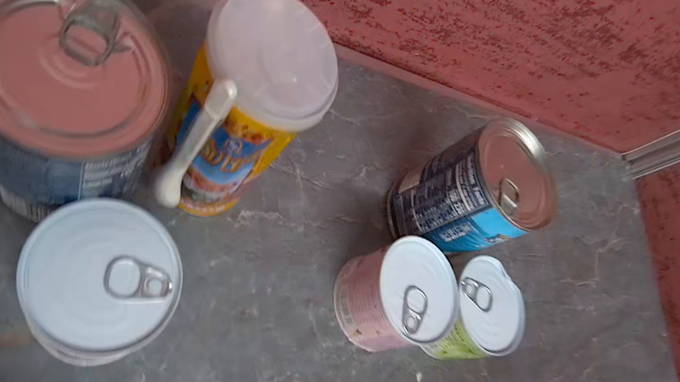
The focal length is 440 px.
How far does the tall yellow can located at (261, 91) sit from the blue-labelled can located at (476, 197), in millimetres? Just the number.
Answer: 188
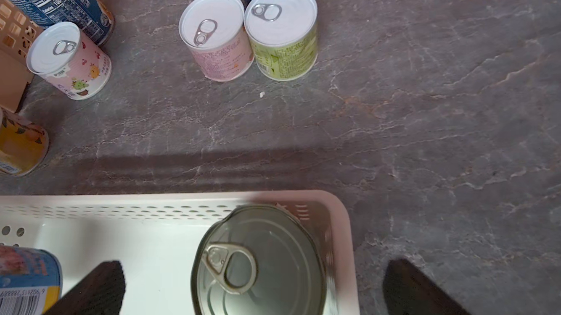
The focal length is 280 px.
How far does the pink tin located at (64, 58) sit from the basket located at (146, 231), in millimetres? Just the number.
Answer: 218
